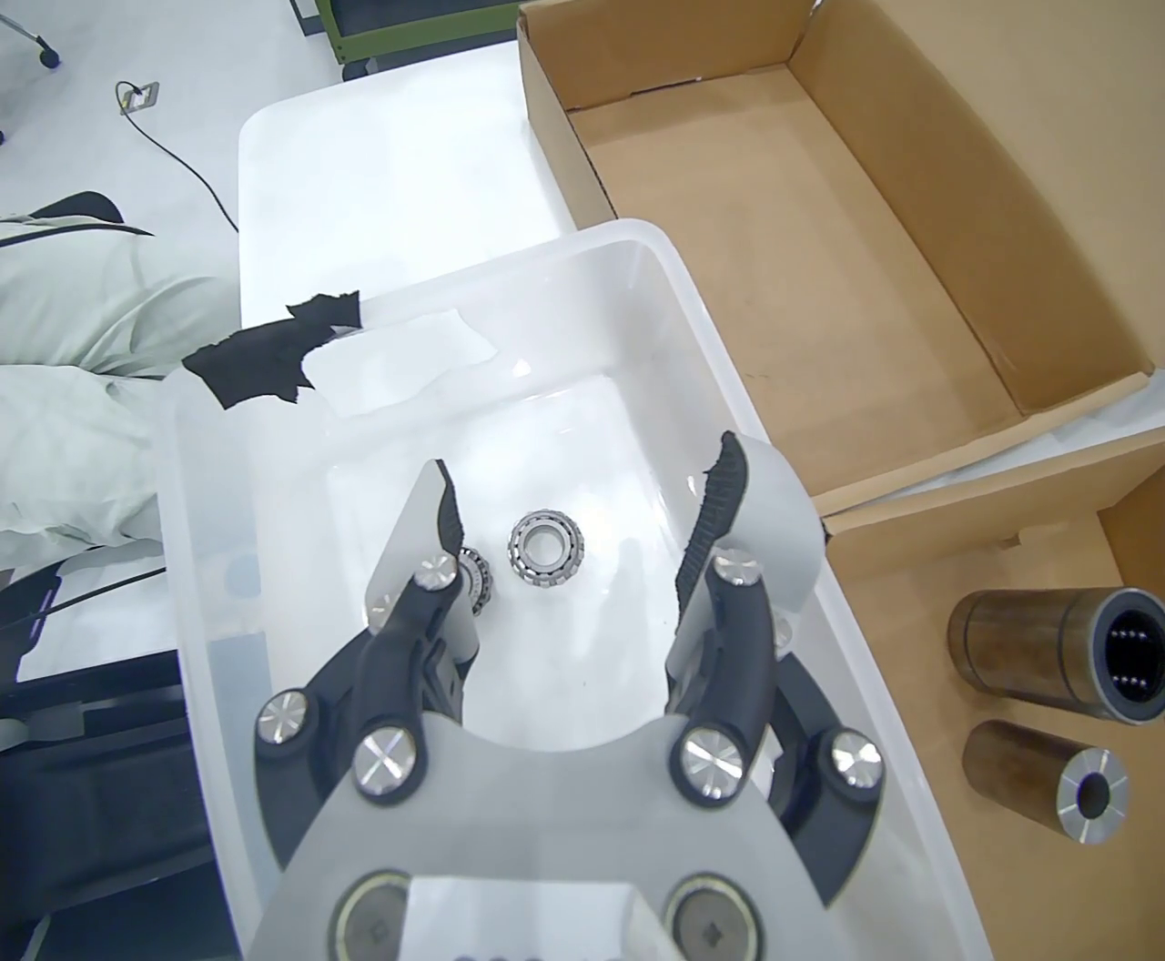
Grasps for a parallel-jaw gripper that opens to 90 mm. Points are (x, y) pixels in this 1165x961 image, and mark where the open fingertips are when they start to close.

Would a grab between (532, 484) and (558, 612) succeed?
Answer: No

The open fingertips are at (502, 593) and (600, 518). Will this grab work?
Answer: Yes

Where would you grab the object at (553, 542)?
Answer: [[518, 603], [574, 497]]

